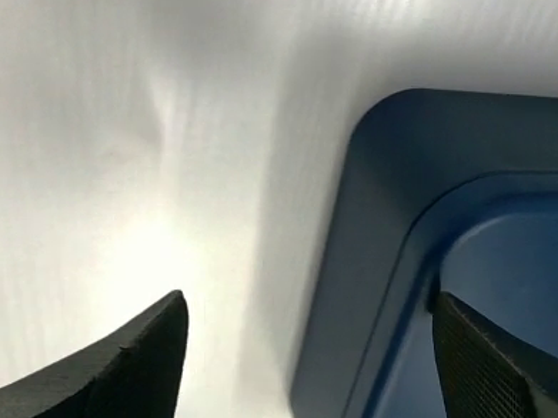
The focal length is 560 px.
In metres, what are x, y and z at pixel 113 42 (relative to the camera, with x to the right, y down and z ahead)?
(-0.044, -0.045, 0.157)

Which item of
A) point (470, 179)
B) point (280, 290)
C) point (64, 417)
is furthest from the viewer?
point (280, 290)

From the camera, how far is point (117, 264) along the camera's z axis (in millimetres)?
201

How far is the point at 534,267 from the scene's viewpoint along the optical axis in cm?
15.3

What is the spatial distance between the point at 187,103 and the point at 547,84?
12.3cm

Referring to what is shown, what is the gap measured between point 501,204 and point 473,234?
0.011 metres

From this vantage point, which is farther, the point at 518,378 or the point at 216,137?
the point at 216,137

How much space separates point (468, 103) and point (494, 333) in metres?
0.093

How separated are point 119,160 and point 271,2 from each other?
0.066 meters

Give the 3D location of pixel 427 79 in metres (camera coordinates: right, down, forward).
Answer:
(0.048, -0.042, 0.181)

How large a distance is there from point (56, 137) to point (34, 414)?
0.112m

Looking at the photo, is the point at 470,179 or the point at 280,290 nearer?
the point at 470,179

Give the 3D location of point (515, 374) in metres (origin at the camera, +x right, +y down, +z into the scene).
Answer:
(0.039, 0.027, 0.087)

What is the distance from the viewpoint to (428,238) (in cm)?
14.5

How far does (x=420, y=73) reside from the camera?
0.180m

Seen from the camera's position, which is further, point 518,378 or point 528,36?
point 528,36

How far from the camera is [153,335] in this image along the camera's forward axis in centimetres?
11.8

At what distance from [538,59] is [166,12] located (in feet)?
0.397

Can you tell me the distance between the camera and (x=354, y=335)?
18.8 cm

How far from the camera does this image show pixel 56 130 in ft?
0.552

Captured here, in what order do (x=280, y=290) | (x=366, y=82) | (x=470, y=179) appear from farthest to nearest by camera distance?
(x=280, y=290)
(x=366, y=82)
(x=470, y=179)

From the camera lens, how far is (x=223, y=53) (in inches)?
6.45

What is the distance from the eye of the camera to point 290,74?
0.172 m
